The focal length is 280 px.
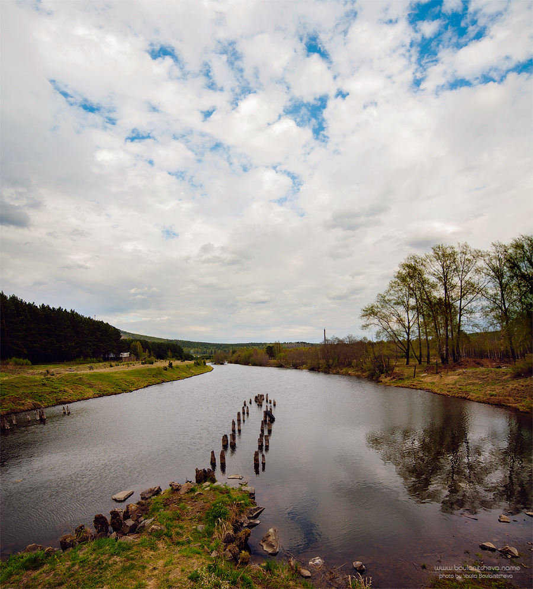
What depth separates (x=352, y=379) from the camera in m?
62.8

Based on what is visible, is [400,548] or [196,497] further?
[196,497]

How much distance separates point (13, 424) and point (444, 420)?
144 ft

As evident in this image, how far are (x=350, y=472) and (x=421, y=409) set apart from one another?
18693 millimetres

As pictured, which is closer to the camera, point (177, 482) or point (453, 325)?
point (177, 482)

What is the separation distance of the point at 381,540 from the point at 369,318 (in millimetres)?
50949

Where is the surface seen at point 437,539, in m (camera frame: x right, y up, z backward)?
(6.52, -9.35, -10.77)

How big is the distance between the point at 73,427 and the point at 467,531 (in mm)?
33236

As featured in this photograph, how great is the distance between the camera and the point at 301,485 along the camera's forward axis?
52.3 feet

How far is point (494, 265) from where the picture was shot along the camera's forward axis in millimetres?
41406

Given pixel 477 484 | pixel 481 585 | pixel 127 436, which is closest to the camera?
pixel 481 585

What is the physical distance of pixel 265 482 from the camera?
16531 mm

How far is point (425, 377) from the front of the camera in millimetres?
47406

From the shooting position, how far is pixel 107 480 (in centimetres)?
1705

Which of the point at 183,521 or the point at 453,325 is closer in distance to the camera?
the point at 183,521

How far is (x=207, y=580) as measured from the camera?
26.2 feet

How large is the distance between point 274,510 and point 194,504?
149 inches

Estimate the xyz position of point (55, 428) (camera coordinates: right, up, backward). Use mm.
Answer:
(-21329, -13522, -28531)

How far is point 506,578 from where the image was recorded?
8594 millimetres

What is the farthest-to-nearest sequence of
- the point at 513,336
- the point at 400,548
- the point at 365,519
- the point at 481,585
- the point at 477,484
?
the point at 513,336 > the point at 477,484 > the point at 365,519 > the point at 400,548 > the point at 481,585

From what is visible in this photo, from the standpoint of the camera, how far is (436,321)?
50344 mm

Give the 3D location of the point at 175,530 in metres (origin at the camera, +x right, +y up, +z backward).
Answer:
(-3.55, -9.24, -11.04)

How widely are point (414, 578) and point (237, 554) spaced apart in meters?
5.68
